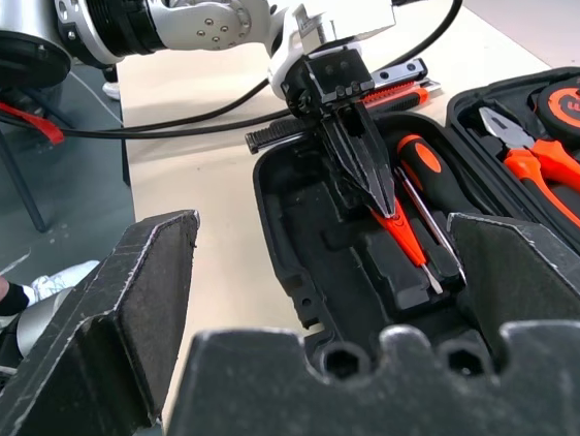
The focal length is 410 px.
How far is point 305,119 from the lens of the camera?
0.888 feet

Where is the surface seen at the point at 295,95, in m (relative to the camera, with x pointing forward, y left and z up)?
(0.251, -0.004, 0.075)

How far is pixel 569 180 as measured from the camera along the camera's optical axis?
252mm

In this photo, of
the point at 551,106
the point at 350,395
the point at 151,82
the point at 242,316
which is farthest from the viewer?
the point at 151,82

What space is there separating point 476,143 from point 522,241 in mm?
223

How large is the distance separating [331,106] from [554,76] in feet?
0.646

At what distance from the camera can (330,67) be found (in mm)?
234

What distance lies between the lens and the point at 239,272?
0.259 metres

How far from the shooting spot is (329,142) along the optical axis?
253mm

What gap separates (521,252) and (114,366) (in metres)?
0.070

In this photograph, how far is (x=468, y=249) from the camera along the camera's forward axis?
0.095m

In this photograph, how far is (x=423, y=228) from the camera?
243mm

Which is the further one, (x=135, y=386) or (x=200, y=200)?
(x=200, y=200)

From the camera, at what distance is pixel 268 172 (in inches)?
10.90

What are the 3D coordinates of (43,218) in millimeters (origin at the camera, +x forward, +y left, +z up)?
(1338, 790, -1)

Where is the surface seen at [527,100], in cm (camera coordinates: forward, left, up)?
(30.3, -17.9, 8.8)

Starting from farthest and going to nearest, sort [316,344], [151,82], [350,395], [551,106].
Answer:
[151,82] → [551,106] → [316,344] → [350,395]

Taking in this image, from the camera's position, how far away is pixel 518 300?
0.073m

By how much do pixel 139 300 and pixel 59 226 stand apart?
142.7 cm

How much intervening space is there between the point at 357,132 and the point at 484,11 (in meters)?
0.304

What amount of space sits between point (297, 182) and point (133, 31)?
0.483 ft

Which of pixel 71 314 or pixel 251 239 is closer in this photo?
pixel 71 314

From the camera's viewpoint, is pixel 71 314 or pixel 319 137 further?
pixel 319 137
